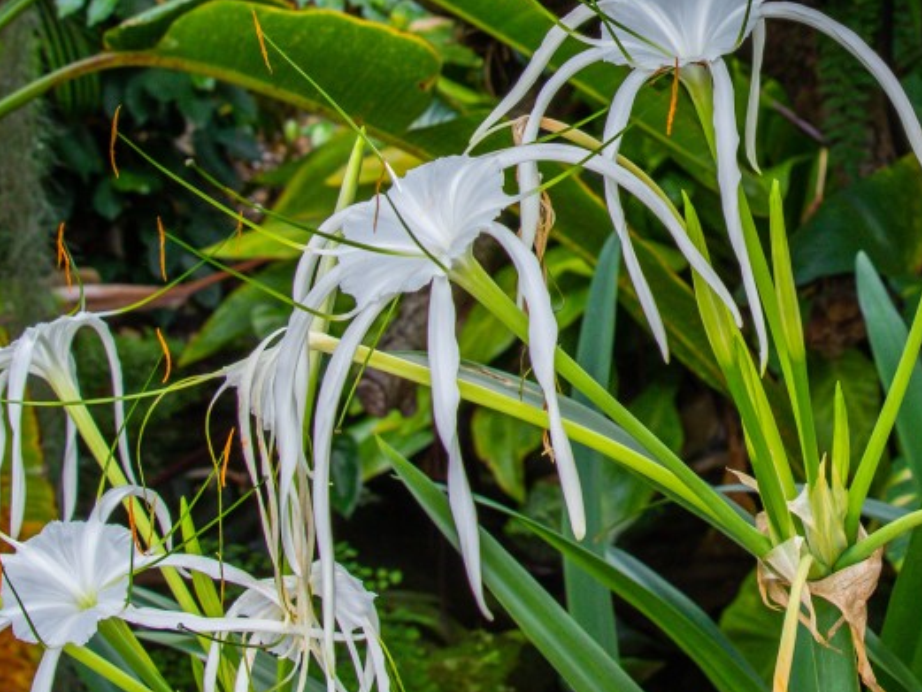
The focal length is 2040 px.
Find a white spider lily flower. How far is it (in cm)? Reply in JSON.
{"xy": [418, 261], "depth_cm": 55.8}
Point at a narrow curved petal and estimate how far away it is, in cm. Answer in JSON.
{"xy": [448, 425], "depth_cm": 52.1}
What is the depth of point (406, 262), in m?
0.560
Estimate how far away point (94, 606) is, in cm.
60.3
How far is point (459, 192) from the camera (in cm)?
56.5
